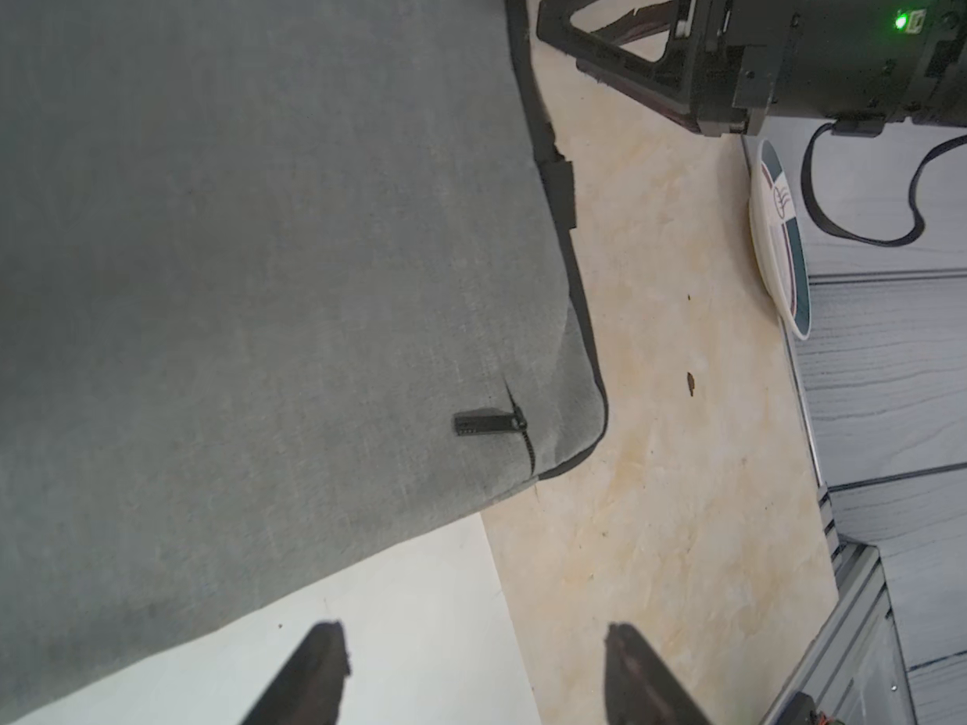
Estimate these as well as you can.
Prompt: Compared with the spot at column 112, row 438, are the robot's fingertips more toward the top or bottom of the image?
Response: Bottom.

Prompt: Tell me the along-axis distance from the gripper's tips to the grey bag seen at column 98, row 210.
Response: 93 millimeters.

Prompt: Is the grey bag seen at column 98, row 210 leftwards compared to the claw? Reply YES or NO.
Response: YES.

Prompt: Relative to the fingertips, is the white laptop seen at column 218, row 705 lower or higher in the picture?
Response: Lower.

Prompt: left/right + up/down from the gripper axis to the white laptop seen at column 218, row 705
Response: 89 millimeters left, then 123 millimeters down.

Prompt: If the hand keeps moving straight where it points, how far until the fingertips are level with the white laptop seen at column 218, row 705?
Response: 55 millimeters.

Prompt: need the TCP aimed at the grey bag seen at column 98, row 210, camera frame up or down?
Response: Up.

